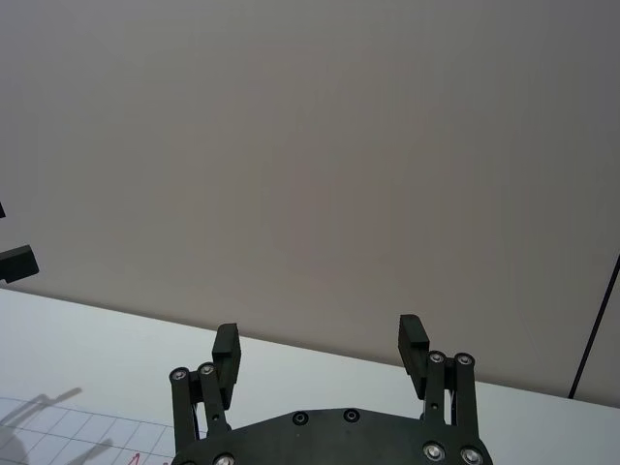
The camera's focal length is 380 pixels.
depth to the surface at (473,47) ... 0.295 metres
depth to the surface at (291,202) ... 0.392 metres
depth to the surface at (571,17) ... 0.272 metres
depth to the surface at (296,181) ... 0.380 metres
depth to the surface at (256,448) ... 0.094 metres
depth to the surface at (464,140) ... 0.325 metres
